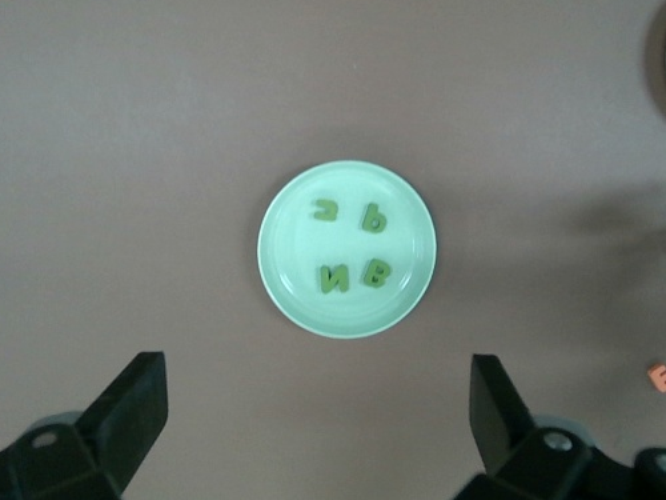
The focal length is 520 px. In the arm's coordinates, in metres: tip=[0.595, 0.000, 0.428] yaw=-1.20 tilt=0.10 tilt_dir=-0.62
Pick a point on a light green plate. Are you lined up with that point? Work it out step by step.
Light green plate: at (348, 232)
Spot straight below the gripper: (309, 231)
Error right in the image ≈ 0.044 m
Error up in the image ≈ -0.002 m
Image right, in the arm's axes = (cos(yaw), sin(yaw)) = (cos(-1.20), sin(-1.20)) = (0.362, -0.932)
Image up, in the arm's axes = (-sin(yaw), cos(yaw)) = (0.932, 0.362)
Move = error right × image right + error up × image up = 0.044 × (0.362, -0.932) + (-0.002) × (0.932, 0.362) = (0.014, -0.042) m
Goal = tip + move = (0.595, 0.000) + (0.014, -0.042) = (0.609, -0.042) m
Length of the move = √(0.014² + (-0.042)²) = 0.044 m
Lined up (within 0.02 m)? 0.044 ≥ 0.02, so no
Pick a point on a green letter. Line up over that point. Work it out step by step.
Green letter: at (374, 223)
Spot straight below the gripper: (309, 231)
Error right in the image ≈ 0.074 m
Error up in the image ≈ 0.009 m
Image right, in the arm's axes = (cos(yaw), sin(yaw)) = (cos(-1.20), sin(-1.20)) = (0.362, -0.932)
Image up, in the arm's axes = (-sin(yaw), cos(yaw)) = (0.932, 0.362)
Move = error right × image right + error up × image up = 0.074 × (0.362, -0.932) + 0.009 × (0.932, 0.362) = (0.035, -0.066) m
Goal = tip + move = (0.595, 0.000) + (0.035, -0.066) = (0.630, -0.066) m
Length of the move = √(0.035² + (-0.066)²) = 0.075 m
Lined up before the move (within 0.02 m)? 0.075 ≥ 0.02, so no
